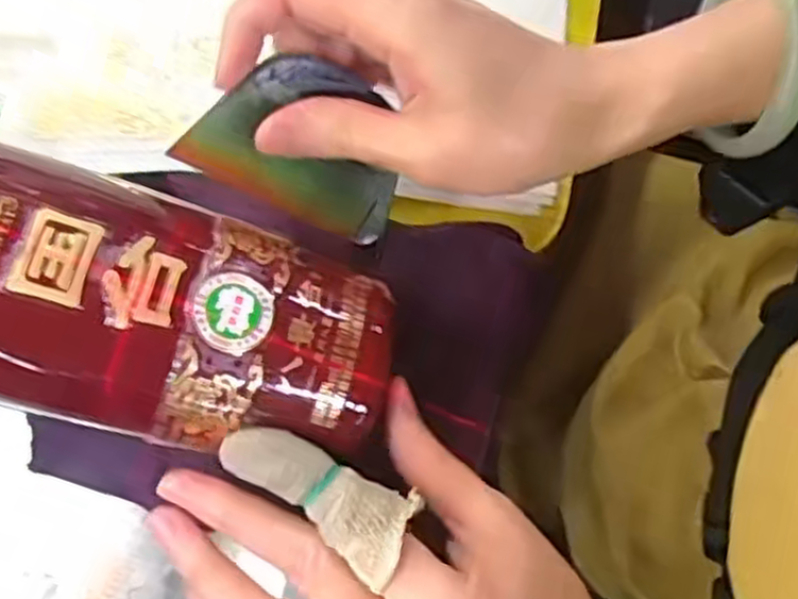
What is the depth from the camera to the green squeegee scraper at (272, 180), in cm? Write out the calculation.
Edge pixels: (183, 134), (384, 233)
Real span across the view ≈ 8.3 cm
Apparent span = √((384 − 183)² + (233 − 134)²) = 224 px
Focal length ≈ 790 px
Depth = focal length × real span / apparent span = 790 × 8.3 / 224 = 29.3 cm
